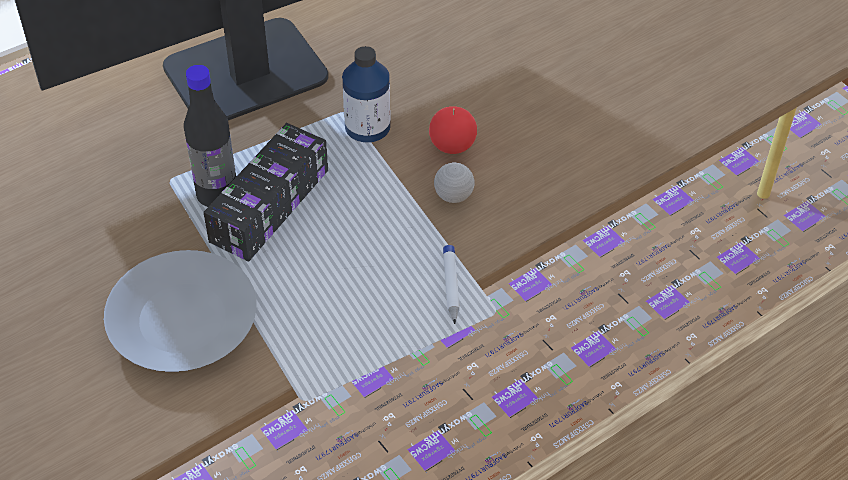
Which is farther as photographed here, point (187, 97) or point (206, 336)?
point (187, 97)

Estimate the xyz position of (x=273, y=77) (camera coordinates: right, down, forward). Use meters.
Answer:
(-0.230, -0.248, 2.053)

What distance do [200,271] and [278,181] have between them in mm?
162

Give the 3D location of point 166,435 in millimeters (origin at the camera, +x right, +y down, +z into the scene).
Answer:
(-317, 241, 1656)

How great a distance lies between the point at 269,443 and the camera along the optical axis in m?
2.542

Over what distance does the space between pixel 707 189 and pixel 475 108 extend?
109.0 cm

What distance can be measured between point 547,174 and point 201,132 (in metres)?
0.501

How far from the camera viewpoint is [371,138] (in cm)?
197.4

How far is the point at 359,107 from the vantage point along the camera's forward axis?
192.6cm

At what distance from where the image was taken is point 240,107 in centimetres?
201.1

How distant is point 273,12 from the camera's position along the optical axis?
2.165 m

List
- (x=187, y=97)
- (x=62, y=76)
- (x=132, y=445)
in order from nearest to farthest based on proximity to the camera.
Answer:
1. (x=132, y=445)
2. (x=62, y=76)
3. (x=187, y=97)

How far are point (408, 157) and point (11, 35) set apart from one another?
103.1 centimetres

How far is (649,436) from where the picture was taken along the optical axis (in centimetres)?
148.4

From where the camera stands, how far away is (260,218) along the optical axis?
5.936 feet

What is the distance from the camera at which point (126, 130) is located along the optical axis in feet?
6.536

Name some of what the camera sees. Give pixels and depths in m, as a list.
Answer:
- plate [180,310]: 1.775 m
- bottle [207,138]: 1.789 m

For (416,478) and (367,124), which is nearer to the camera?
(367,124)
